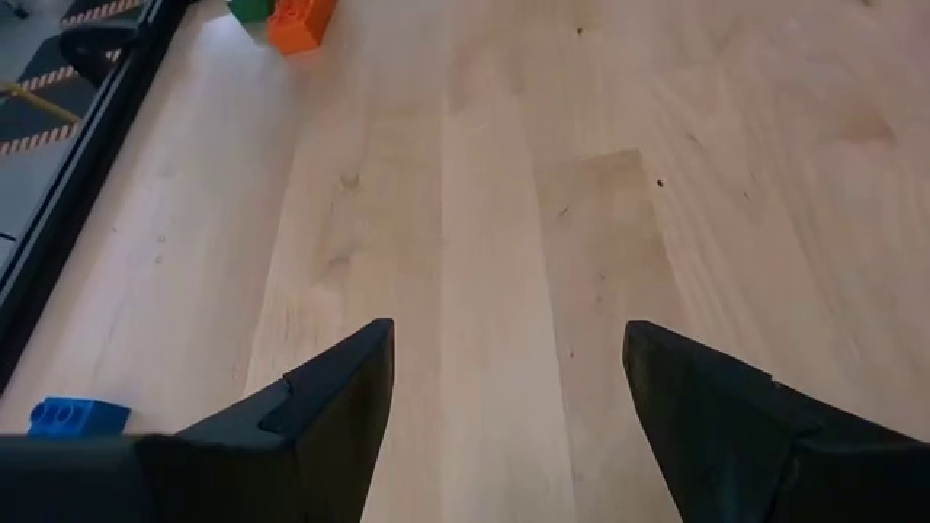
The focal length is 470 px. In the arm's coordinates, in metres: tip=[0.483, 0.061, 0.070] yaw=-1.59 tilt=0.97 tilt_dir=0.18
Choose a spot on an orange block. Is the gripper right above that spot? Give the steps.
Orange block: at (298, 37)
Where the gripper would land: (554, 427)
Gap right in the picture ≈ -0.146 m
Gap up in the picture ≈ 0.270 m
Picture right, in the arm's axes = (cos(yaw), sin(yaw)) = (cos(-1.59), sin(-1.59)) = (-0.019, -1.000)
Picture up, in the arm's axes = (-sin(yaw), cos(yaw)) = (1.000, -0.019)
Move = gap right * picture right + gap up * picture up = -0.146 * (-0.019, -1.000) + 0.270 * (1.000, -0.019) = (0.273, 0.141) m
Goal = tip + move = (0.483, 0.061) + (0.273, 0.141) = (0.756, 0.202) m
Distance to move = sqrt(0.273^2 + 0.141^2) = 0.307 m
Lined up (within 0.02 m)? 0.307 >= 0.02, so no
